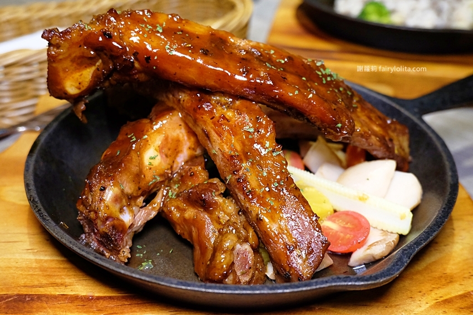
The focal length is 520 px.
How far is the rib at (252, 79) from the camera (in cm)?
31.3
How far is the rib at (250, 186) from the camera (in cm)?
29.5
